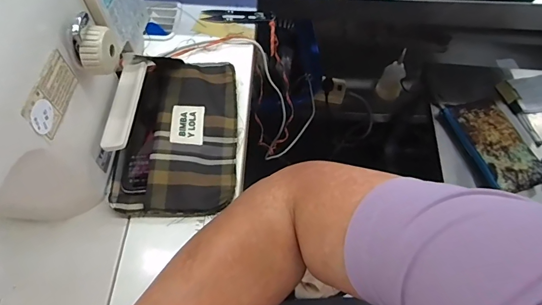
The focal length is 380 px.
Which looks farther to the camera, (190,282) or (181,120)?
(181,120)

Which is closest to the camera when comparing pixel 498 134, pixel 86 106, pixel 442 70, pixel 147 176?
pixel 86 106

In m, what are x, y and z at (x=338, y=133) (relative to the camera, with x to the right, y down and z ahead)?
(0.203, -0.059, 1.136)

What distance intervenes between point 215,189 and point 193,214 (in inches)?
1.31

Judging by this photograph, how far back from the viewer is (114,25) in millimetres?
361

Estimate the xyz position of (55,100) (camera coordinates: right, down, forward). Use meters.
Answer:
(-0.167, -0.040, 0.295)

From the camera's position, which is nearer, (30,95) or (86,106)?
(30,95)

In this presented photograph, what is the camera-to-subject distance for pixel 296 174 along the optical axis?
1.055ft

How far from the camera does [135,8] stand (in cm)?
39.9

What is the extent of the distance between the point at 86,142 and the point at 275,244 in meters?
0.194

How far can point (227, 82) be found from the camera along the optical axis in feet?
1.502

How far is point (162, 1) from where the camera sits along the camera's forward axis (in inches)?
20.92

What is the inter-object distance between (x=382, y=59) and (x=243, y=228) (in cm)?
99.3

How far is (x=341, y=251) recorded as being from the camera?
281 mm

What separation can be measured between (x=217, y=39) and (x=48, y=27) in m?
0.242

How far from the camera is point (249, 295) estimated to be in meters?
0.308

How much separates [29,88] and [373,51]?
3.431 feet

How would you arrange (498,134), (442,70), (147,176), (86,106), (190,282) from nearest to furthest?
1. (190,282)
2. (86,106)
3. (147,176)
4. (498,134)
5. (442,70)

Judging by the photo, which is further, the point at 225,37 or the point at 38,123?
the point at 225,37

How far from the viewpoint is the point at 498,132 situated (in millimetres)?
698

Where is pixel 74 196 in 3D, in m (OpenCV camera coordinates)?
(-0.185, 0.041, 0.366)

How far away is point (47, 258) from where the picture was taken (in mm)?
372

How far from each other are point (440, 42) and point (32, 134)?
111.2 centimetres
